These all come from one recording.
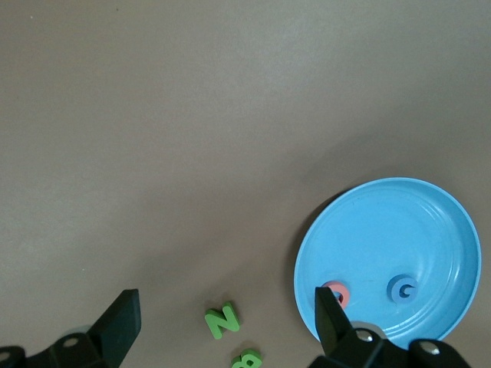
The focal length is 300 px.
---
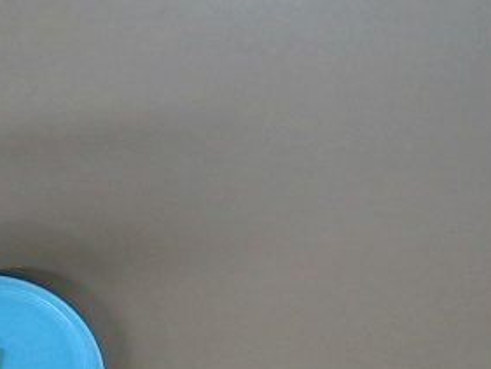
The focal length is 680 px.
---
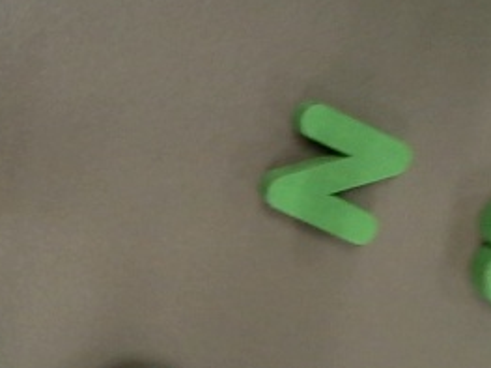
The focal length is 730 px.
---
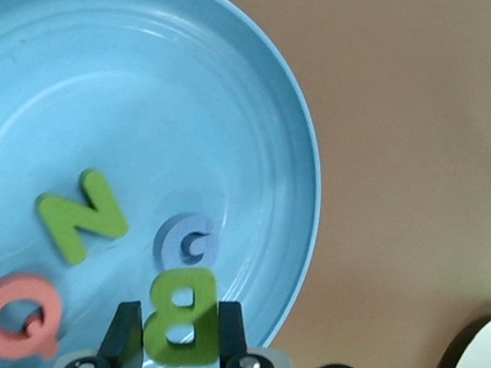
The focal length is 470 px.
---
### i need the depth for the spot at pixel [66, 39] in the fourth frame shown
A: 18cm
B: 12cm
A

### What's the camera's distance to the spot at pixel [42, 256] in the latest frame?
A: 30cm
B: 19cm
B

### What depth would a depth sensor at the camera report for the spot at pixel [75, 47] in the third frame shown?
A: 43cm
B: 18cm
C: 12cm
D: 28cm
B

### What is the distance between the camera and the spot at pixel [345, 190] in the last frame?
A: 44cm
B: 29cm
B

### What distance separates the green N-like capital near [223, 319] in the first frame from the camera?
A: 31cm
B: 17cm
A

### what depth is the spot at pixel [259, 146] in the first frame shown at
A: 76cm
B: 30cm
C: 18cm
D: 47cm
B

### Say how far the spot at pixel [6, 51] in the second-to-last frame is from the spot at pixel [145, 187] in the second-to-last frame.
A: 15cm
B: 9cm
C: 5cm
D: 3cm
C

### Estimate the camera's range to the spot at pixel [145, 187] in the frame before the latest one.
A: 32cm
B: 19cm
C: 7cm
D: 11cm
B

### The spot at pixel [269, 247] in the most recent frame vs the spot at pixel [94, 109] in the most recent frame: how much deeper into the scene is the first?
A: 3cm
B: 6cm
B

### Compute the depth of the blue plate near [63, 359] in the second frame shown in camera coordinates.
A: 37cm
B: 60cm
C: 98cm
B

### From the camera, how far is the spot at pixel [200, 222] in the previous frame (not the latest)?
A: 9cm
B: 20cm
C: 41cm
B

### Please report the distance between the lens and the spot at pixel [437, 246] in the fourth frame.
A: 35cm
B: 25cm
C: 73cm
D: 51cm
A

